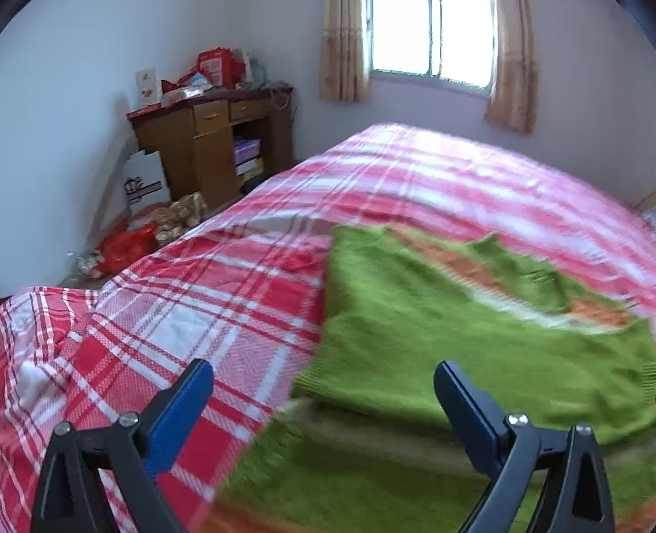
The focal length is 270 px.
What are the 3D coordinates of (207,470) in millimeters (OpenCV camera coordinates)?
(-63, 105, 102)

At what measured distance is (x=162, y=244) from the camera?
1.155 m

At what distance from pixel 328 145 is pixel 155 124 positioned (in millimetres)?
1352

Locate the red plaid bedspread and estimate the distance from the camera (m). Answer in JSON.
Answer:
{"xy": [222, 302], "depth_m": 0.197}

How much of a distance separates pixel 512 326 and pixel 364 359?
130mm

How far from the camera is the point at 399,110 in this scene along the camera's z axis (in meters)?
1.766

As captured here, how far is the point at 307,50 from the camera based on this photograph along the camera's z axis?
166.4cm

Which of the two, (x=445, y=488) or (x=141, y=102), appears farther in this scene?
(x=141, y=102)

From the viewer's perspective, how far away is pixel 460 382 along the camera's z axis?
0.283 ft

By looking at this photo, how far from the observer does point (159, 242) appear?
1153 mm

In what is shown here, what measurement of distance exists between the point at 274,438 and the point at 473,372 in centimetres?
12.1

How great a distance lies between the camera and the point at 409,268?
0.674 ft

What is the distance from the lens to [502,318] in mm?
182

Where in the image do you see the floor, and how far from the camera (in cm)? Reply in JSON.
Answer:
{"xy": [95, 283], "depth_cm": 108.7}

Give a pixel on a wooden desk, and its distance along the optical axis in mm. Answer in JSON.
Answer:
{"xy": [213, 141], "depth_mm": 1308}

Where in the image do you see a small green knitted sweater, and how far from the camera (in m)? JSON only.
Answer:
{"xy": [454, 338], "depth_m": 0.162}

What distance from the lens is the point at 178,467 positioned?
0.100 meters

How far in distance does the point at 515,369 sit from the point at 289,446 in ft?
0.492

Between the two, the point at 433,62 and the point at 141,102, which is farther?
the point at 433,62

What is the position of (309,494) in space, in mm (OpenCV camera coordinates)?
(-8, 106, 95)
